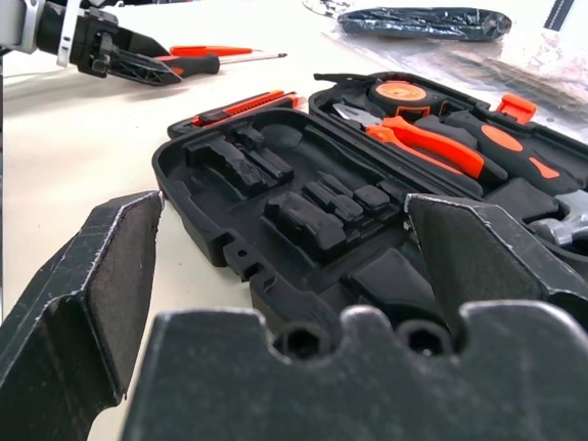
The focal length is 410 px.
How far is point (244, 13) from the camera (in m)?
0.676
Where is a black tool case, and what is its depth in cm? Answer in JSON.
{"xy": [287, 195], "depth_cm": 25.6}
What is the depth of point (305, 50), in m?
0.543
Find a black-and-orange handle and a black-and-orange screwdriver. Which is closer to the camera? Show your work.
Black-and-orange handle: at (496, 144), depth ≈ 31.0 cm
Black-and-orange screwdriver: at (204, 64), depth ≈ 45.9 cm
Comparison: 31.0 < 45.9
Closer to the camera: black-and-orange handle
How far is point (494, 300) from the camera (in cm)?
6.8
